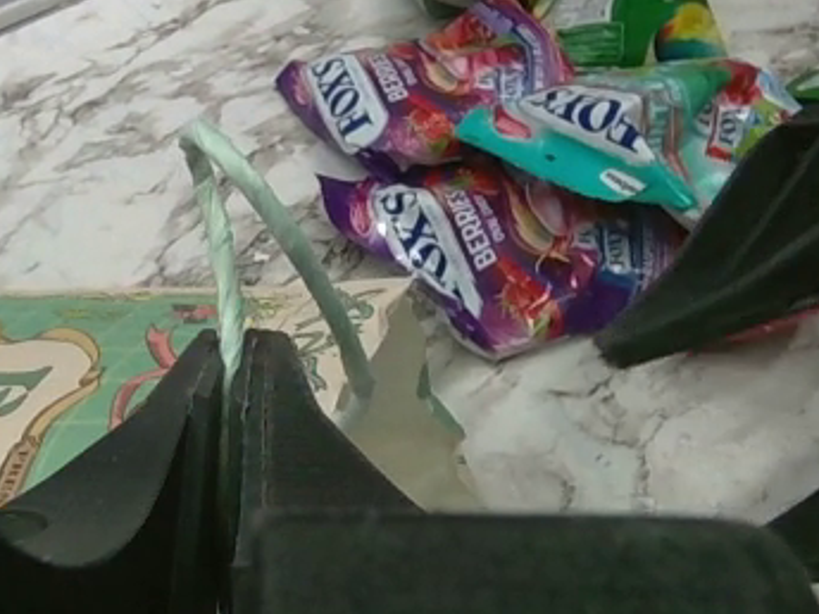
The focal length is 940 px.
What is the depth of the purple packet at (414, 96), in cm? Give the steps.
Actual size: about 14.3 cm
Edge pixels: (314, 133), (556, 44)
Apparent size = sqrt((556 - 314)^2 + (133 - 44)^2) = 258 px
Distance from the camera = focal length * actual size / apparent size = 940 * 14.3 / 258 = 52.1 cm
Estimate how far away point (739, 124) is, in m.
0.427
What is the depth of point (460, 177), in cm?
49.2
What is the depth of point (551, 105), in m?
0.441
